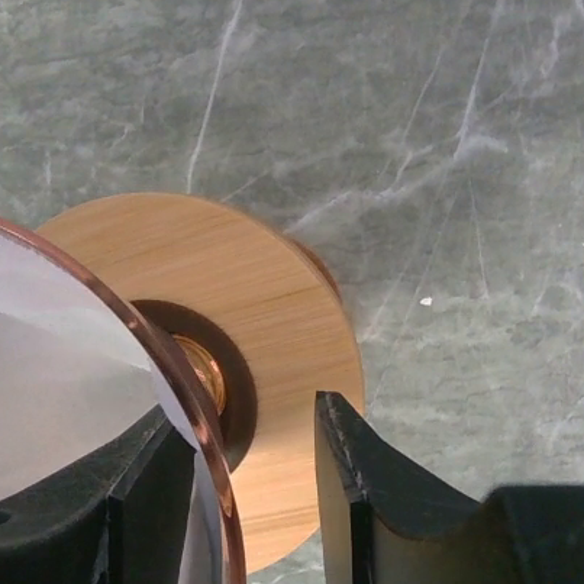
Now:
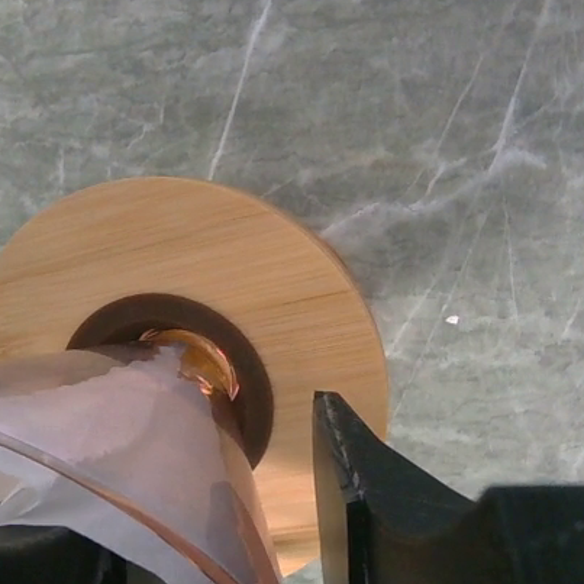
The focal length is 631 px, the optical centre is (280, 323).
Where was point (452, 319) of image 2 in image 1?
[426, 301]
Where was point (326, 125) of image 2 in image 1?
[298, 119]
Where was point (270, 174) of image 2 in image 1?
[246, 168]
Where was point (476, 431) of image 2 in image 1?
[454, 409]
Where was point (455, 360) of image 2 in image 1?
[431, 340]
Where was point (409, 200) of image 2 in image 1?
[379, 188]
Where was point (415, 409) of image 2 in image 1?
[394, 390]
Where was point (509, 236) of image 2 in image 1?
[476, 219]
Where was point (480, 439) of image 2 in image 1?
[458, 417]
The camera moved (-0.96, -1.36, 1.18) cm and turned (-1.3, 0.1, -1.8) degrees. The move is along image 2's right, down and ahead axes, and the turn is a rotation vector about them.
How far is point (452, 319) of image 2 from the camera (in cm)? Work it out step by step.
Match in image 1: (426, 301)
Lens distortion: small
Corrected for the turn = (426, 301) rotated by (1.3, -0.1, 1.8) degrees = (426, 291)
Parallax in y = 291 - 319 = -28 px
Pixels from centre = 291 - 323 = -32 px
Depth = (focal length * move down - pixels from centre * move ahead) / parallax = (631 * (-1.36) - (-32) * 1.18) / (-28) = (-858.16 - (-37.76)) / (-28) = -820.4 / (-28) = 29.3 cm
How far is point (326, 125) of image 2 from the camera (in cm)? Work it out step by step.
Match in image 1: (298, 119)
Lens distortion: small
Corrected for the turn = (298, 119) rotated by (1.3, -0.1, 1.8) degrees = (304, 104)
Parallax in x = 304 - 326 = -22 px
Pixels from centre = 304 - 280 = 24 px
Depth = (focal length * move right - pixels from centre * move ahead) / parallax = (631 * (-0.96) - 24 * 1.18) / (-22) = (-605.76 - 28.32) / (-22) = -634.08 / (-22) = 28.8 cm
